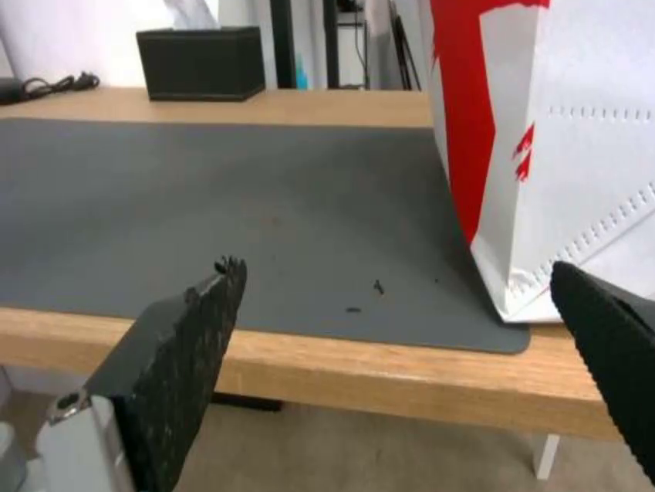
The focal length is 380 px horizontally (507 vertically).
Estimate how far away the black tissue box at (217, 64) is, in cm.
73.4
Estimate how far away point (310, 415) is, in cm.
119.2
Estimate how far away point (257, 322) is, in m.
0.242
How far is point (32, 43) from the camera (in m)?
0.878
